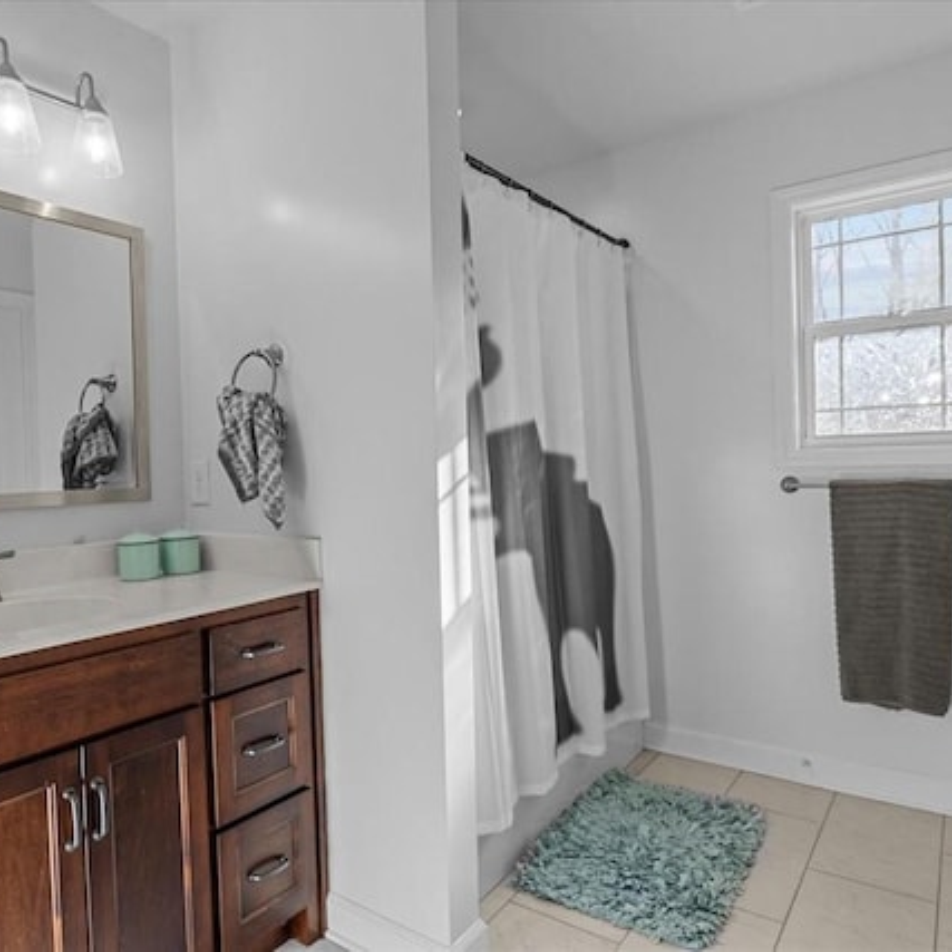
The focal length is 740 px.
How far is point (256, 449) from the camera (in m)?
1.89
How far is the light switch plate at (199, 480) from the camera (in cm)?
225.2
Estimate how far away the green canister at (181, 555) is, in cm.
209.4
